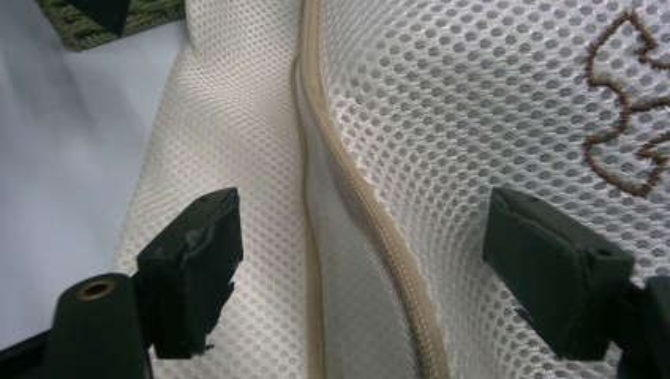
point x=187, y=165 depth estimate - 16.4 centimeters.
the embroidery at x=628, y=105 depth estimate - 8.5 centimeters.
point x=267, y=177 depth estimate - 15.9 centimeters.
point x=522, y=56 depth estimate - 8.7 centimeters.
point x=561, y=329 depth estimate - 6.3 centimeters.
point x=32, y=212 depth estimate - 15.8 centimeters.
